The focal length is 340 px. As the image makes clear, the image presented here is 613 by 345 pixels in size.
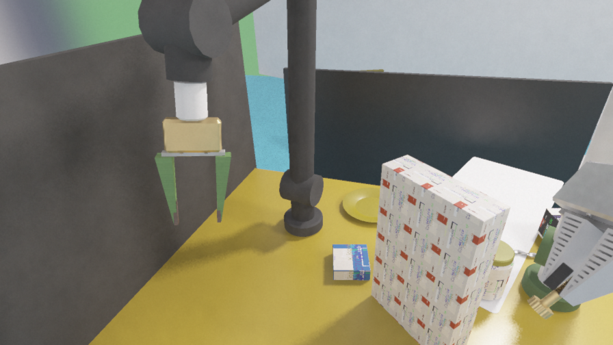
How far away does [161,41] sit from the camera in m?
0.432

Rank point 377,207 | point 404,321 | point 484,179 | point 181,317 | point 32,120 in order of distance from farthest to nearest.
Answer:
1. point 484,179
2. point 377,207
3. point 181,317
4. point 404,321
5. point 32,120

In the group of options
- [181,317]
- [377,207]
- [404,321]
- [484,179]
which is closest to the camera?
[404,321]

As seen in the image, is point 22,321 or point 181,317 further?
point 181,317

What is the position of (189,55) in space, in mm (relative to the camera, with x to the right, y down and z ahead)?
(-147, -147, 433)

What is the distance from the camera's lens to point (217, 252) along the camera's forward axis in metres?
0.847

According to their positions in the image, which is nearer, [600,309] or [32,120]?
[32,120]

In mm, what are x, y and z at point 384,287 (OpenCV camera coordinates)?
(152, 223, 666)

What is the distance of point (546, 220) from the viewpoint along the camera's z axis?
0.828 m

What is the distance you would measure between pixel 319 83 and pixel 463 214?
101.1 centimetres

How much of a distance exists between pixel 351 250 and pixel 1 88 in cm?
67.7

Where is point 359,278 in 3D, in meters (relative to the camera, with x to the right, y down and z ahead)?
(0.116, 0.231, 0.752)

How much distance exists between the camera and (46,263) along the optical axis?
0.547 m

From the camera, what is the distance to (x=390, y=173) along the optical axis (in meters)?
0.553

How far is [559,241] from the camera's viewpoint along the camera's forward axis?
0.315 metres

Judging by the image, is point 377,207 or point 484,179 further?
point 484,179

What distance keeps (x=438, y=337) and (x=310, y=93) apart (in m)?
0.521

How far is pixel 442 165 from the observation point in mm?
1361

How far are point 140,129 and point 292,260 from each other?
17.33 inches

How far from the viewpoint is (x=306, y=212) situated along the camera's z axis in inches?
34.33

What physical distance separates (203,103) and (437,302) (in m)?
0.467

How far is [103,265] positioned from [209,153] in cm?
35.0

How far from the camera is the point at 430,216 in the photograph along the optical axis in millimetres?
503
